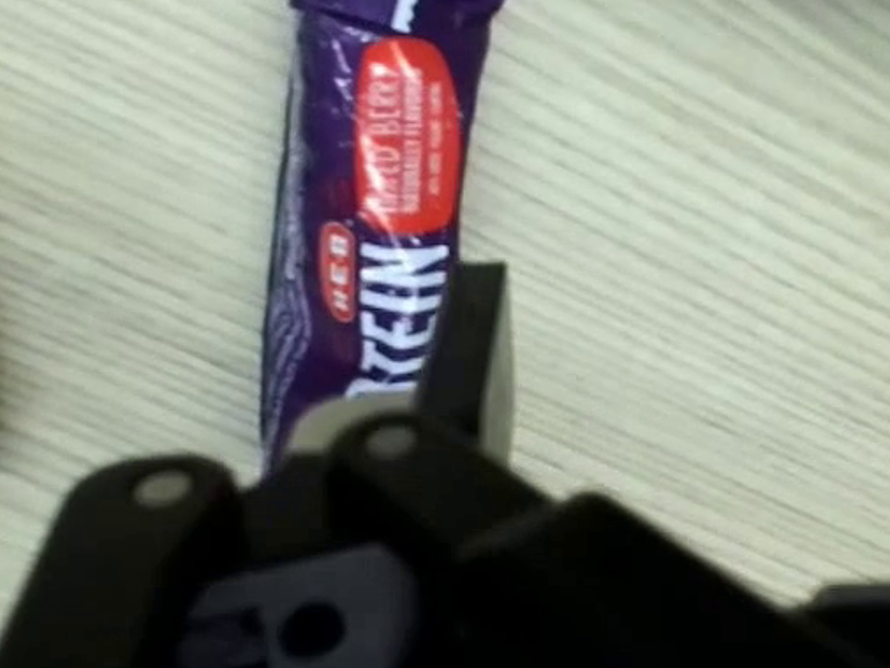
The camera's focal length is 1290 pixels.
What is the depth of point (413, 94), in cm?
23.5
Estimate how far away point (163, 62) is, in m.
0.257
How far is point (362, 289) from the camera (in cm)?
24.6
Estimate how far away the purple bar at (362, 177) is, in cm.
24.4
